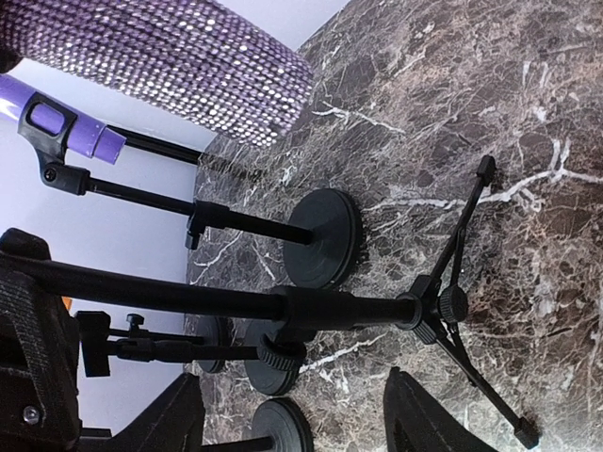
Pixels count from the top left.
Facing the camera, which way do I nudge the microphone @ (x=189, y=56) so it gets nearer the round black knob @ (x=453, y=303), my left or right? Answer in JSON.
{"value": "left"}
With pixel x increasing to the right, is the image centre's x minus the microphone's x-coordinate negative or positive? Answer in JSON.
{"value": "positive"}
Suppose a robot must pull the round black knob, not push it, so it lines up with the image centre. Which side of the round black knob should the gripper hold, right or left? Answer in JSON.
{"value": "left"}
